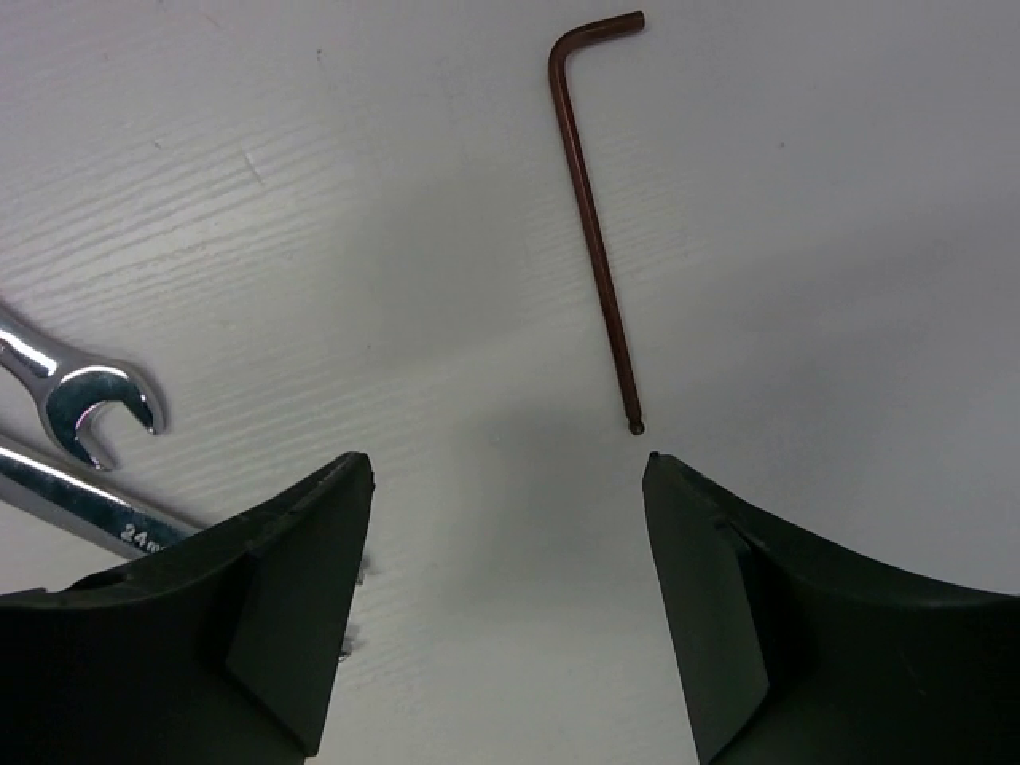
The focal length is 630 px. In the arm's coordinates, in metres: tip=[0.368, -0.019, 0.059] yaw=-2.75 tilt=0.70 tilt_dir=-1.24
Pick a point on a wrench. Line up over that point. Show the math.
Wrench: at (69, 381)
Where the gripper would land: (498, 418)
Offset right in the picture ~ -0.133 m
Offset up in the picture ~ 0.015 m
Picture right, in the arm's axes = (cos(yaw), sin(yaw)) = (cos(-2.75), sin(-2.75)) = (-0.924, -0.382)
Picture up, in the arm's axes = (-sin(yaw), cos(yaw)) = (0.382, -0.924)
Move = offset right * picture right + offset up * picture up = -0.133 * (-0.924, -0.382) + 0.015 * (0.382, -0.924) = (0.129, 0.037) m
Goal = tip + move = (0.368, -0.019) + (0.129, 0.037) = (0.497, 0.018) m
Length of the move = sqrt(0.129**2 + 0.037**2) = 0.134 m
Already lined up (within 0.02 m)? 0.134 >= 0.02, so no
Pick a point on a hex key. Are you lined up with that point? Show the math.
Hex key: at (625, 24)
Where the gripper would land: (498, 418)
Offset right in the picture ~ 0.038 m
Offset up in the picture ~ 0.118 m
Picture right, in the arm's axes = (cos(yaw), sin(yaw)) = (cos(-2.75), sin(-2.75)) = (-0.924, -0.382)
Picture up, in the arm's axes = (-sin(yaw), cos(yaw)) = (0.382, -0.924)
Move = offset right * picture right + offset up * picture up = 0.038 * (-0.924, -0.382) + 0.118 * (0.382, -0.924) = (0.010, -0.124) m
Goal = tip + move = (0.368, -0.019) + (0.010, -0.124) = (0.378, -0.143) m
Length of the move = sqrt(0.010**2 + (-0.124)**2) = 0.124 m
Lined up (within 0.02 m)? 0.124 >= 0.02, so no
